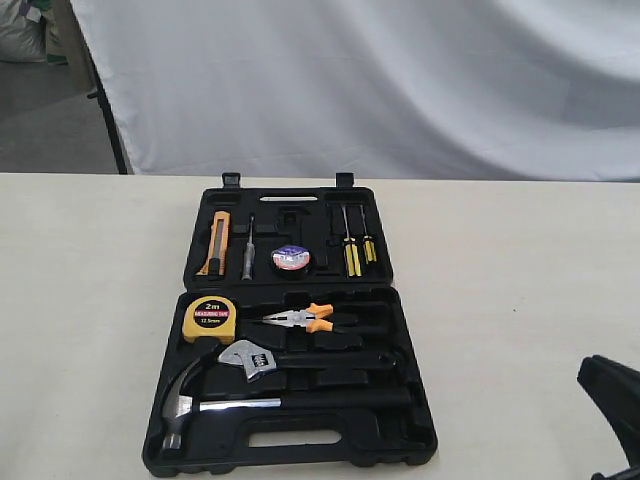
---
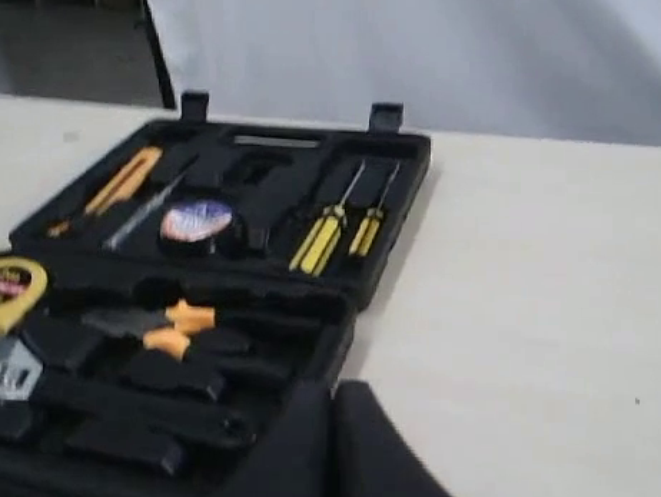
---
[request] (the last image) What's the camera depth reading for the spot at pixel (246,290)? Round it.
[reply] 17 inches
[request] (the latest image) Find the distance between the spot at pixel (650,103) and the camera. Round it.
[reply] 37 inches
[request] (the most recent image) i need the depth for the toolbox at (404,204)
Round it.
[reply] 20 inches
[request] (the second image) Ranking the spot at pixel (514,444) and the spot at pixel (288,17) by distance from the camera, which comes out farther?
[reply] the spot at pixel (288,17)
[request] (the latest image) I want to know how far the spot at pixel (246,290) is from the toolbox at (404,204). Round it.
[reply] 6 inches
